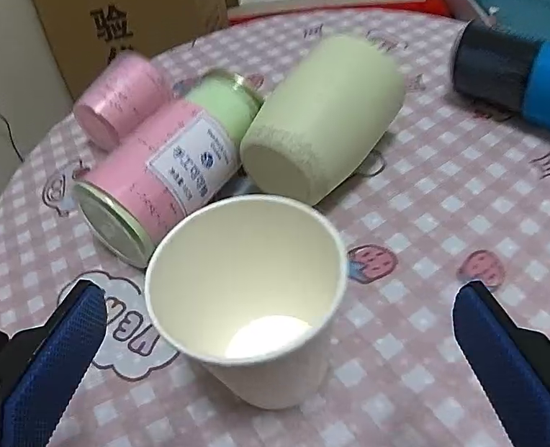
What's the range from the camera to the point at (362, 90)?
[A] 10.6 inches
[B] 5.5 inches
A
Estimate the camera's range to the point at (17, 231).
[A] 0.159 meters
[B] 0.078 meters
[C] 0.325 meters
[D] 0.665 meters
C
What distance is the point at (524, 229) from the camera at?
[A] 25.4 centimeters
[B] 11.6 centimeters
A
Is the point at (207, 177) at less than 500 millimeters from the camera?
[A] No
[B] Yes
B
